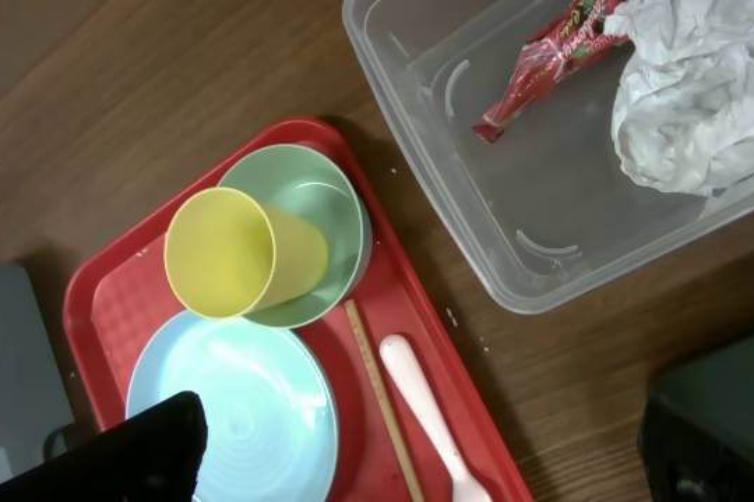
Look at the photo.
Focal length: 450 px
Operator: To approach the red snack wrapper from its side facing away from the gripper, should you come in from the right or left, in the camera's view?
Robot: Right
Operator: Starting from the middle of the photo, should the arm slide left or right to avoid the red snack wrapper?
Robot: Left
